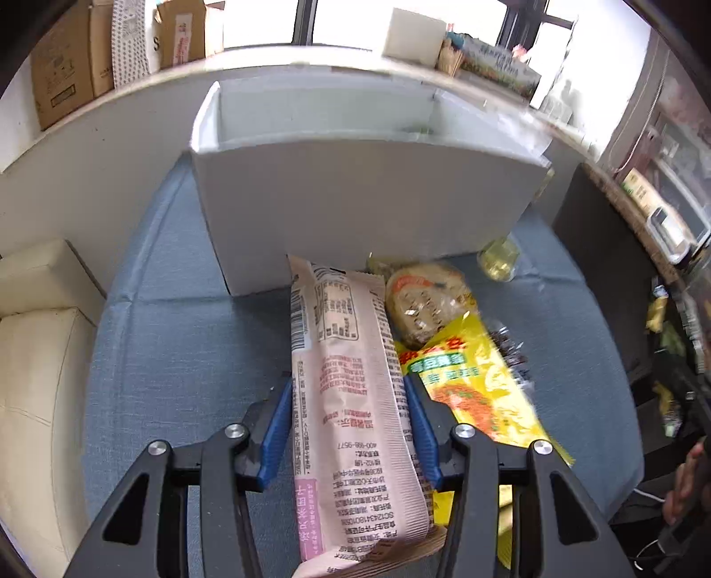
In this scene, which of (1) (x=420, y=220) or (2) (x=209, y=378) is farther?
(1) (x=420, y=220)

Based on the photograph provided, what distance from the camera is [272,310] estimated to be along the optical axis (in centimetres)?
19.3

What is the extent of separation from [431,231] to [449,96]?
23.2 centimetres

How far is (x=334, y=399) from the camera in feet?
0.299

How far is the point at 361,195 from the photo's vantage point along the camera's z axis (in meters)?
0.156

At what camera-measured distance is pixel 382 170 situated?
14.4 cm

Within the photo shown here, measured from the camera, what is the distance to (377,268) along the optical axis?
0.705ft

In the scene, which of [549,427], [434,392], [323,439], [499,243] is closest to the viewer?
[323,439]

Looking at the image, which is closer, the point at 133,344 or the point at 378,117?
the point at 133,344

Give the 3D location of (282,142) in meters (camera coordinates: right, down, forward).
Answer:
(-0.032, -0.079, 0.109)

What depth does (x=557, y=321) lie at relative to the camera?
0.233 m

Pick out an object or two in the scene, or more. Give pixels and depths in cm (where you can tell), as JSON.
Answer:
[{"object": "white open box", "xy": [355, 190], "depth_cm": 15.1}, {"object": "long pink snack packet", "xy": [350, 400], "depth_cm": 9.1}, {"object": "cream sofa", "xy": [40, 355]}, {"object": "yellow snack bag", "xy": [480, 391], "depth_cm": 13.8}, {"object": "round cracker pack", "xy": [422, 306], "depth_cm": 19.1}]

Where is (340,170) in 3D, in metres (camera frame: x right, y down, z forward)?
(-0.006, -0.075, 0.136)

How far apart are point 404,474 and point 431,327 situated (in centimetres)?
12.2

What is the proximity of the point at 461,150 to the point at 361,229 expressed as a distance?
0.088m

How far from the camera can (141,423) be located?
0.130m

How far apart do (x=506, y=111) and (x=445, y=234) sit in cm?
27.3

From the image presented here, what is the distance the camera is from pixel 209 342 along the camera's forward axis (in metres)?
0.172
